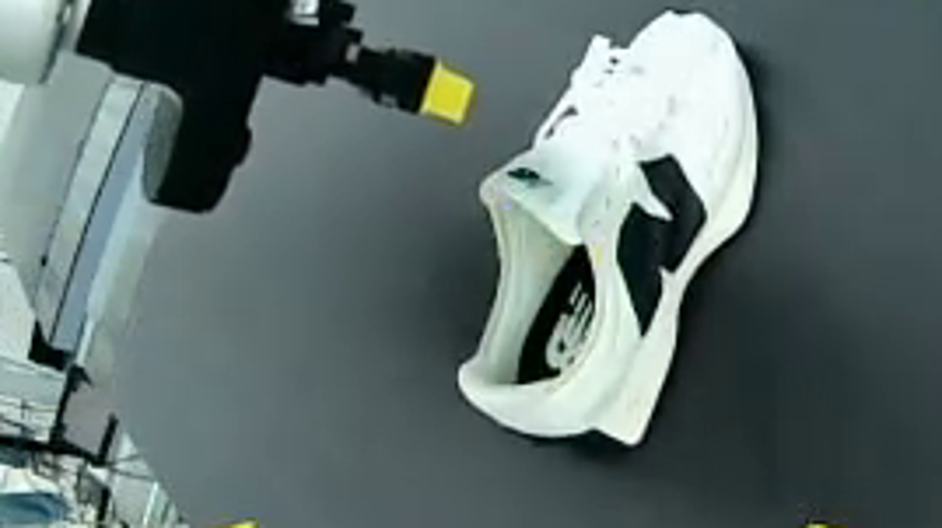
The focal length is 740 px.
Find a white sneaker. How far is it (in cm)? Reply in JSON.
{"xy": [635, 180], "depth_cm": 41.2}
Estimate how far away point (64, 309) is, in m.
1.20
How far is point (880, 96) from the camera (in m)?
0.42
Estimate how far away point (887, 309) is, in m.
0.39
